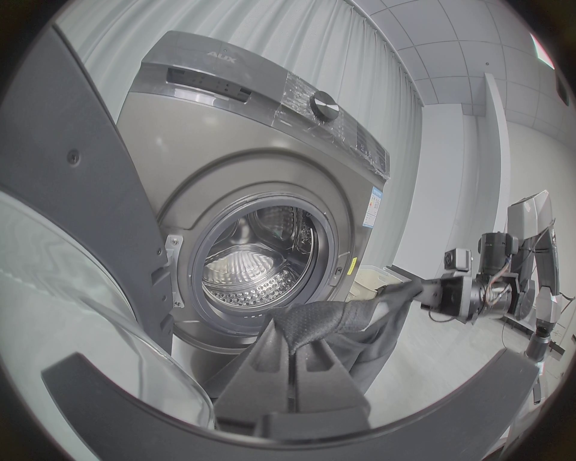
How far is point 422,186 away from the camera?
73.23 inches

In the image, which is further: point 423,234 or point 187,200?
point 423,234

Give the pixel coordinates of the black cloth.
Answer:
(324,316)

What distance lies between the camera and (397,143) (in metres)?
1.366

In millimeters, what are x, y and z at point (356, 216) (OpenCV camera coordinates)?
(176, -36, 382)

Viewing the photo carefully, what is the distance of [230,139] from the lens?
191 mm

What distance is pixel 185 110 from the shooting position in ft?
0.488

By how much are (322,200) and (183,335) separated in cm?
39.8

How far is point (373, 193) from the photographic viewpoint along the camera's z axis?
39.1cm

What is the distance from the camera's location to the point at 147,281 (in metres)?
0.123

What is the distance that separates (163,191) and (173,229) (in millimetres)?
57

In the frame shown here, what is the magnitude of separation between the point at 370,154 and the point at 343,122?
113mm

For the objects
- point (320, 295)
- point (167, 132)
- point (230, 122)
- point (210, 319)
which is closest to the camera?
point (167, 132)

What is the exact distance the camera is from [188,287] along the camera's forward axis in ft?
0.738

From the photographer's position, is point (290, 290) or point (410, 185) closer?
point (290, 290)

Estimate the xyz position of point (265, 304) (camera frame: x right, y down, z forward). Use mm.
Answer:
(-64, 215, 426)

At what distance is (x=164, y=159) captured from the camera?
158 millimetres

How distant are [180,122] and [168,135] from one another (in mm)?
23
